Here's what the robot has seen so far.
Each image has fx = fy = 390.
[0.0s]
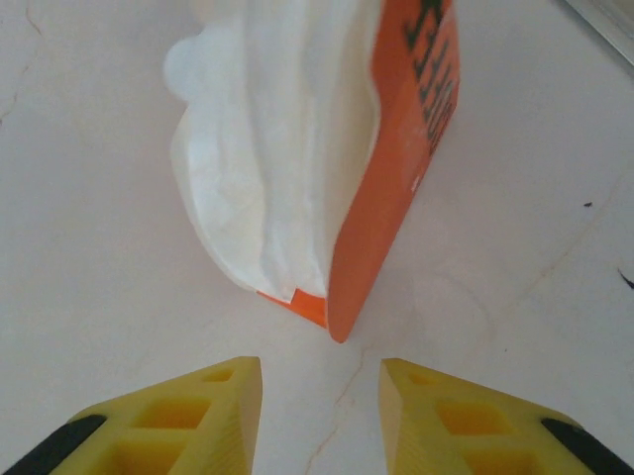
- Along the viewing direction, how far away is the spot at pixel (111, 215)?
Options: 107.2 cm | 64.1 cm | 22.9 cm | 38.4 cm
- 22.9 cm
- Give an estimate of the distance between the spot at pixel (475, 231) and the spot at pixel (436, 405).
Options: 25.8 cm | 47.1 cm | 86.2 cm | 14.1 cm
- 14.1 cm
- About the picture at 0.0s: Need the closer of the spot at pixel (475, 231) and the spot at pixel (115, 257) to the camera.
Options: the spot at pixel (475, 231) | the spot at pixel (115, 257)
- the spot at pixel (475, 231)
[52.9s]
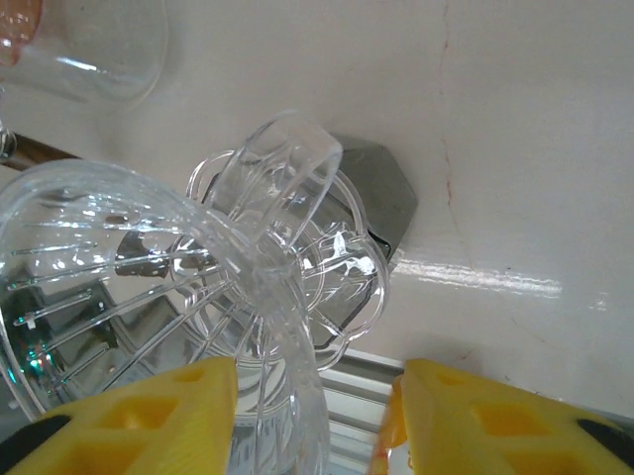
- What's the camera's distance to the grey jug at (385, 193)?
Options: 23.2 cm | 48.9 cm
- 23.2 cm
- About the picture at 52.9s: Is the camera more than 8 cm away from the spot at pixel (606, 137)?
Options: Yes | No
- Yes
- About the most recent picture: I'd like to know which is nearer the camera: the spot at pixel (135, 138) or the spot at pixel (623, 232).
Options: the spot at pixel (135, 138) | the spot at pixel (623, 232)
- the spot at pixel (623, 232)
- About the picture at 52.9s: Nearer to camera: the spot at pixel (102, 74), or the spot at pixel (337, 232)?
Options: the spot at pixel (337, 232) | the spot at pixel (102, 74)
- the spot at pixel (337, 232)
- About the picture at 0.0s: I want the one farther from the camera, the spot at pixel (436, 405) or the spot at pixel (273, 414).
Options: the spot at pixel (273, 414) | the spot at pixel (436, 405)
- the spot at pixel (273, 414)
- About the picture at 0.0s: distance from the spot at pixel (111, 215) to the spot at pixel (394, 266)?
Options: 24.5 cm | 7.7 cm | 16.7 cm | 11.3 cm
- 16.7 cm
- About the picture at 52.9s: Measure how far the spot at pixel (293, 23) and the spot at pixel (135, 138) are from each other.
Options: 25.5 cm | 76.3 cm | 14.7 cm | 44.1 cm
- 14.7 cm
